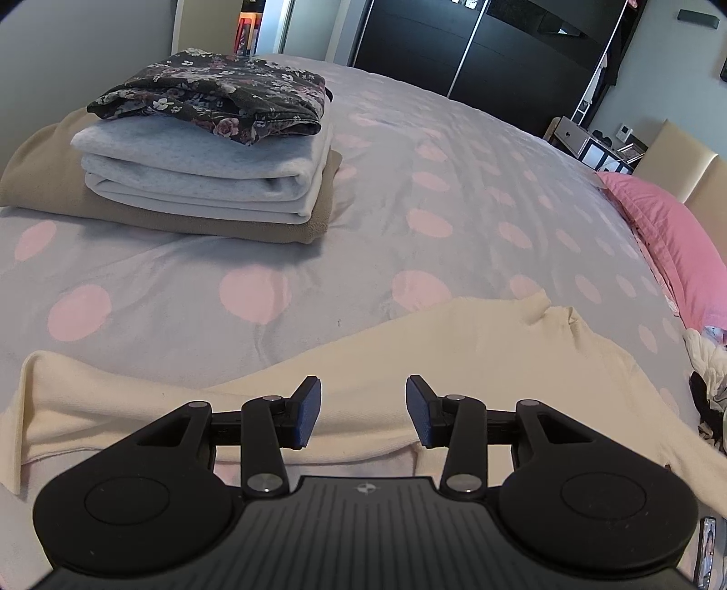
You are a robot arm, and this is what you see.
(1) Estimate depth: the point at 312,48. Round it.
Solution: Roughly 104 in from the viewpoint.
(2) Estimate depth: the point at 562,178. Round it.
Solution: Roughly 38 in from the viewpoint.
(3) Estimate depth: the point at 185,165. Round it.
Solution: Roughly 10 in from the viewpoint.
